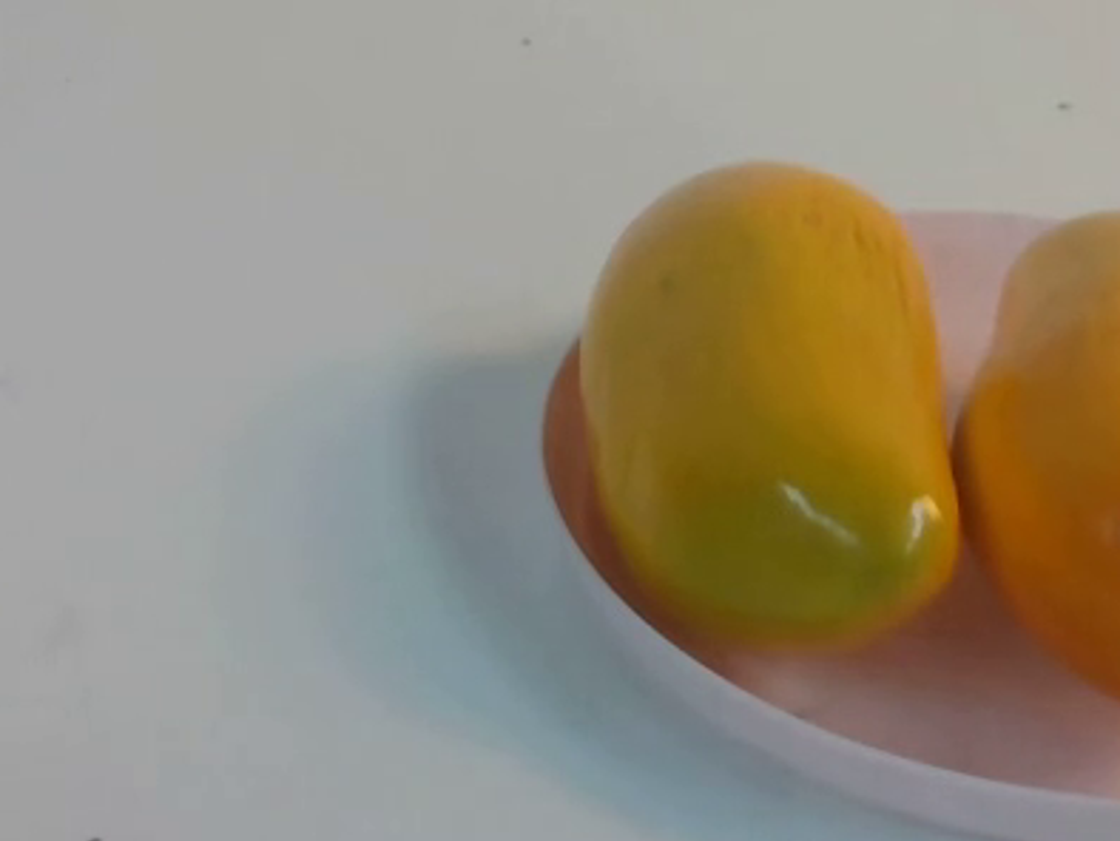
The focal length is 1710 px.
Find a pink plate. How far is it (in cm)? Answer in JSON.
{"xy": [945, 725], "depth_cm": 29.4}
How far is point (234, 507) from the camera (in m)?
0.352
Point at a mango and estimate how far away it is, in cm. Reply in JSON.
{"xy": [763, 370], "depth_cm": 28.3}
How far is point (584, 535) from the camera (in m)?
0.316
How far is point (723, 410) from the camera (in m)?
0.282
